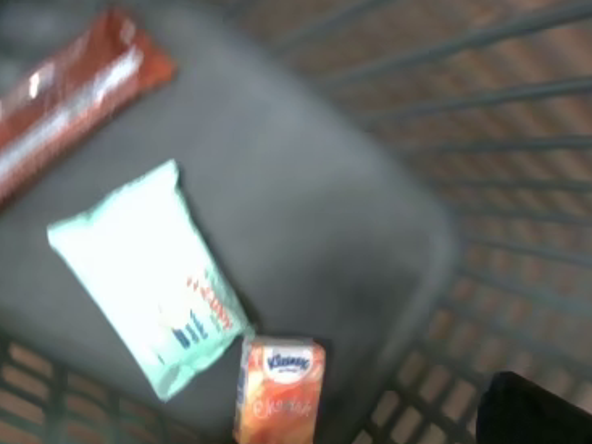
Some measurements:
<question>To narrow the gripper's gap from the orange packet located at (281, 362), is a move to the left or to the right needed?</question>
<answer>right</answer>
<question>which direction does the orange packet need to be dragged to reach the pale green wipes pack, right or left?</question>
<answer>left</answer>
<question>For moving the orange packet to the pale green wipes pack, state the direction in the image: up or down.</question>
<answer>up</answer>
